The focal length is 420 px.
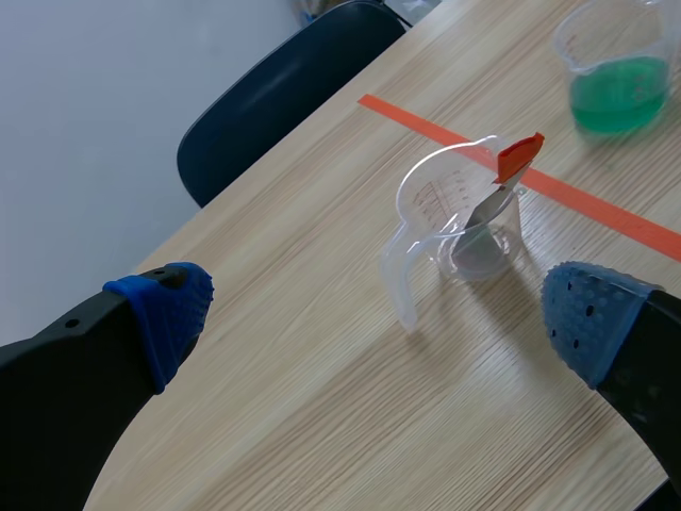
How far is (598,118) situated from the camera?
0.360m

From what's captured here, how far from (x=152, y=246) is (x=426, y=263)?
2.242ft

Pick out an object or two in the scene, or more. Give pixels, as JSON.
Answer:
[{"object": "spoon cup", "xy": [459, 213]}]

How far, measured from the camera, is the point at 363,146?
53.7 cm

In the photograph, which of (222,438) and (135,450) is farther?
(135,450)

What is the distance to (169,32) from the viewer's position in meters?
1.105

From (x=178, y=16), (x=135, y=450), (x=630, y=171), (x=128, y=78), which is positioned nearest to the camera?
(x=630, y=171)

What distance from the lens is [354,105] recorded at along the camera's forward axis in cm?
60.1

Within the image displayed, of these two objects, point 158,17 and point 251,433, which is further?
point 158,17

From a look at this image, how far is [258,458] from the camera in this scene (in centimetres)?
35.7

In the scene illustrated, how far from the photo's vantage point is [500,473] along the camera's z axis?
0.268 m

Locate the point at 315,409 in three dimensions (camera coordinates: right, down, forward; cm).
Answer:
(-2.4, 12.4, 35.7)

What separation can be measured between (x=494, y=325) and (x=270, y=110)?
50.5 centimetres

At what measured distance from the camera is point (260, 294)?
0.471 m

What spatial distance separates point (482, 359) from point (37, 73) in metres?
0.884

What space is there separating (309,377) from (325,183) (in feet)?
0.835

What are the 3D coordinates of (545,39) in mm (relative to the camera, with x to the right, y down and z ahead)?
(238, -265, 488)

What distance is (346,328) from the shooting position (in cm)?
39.0
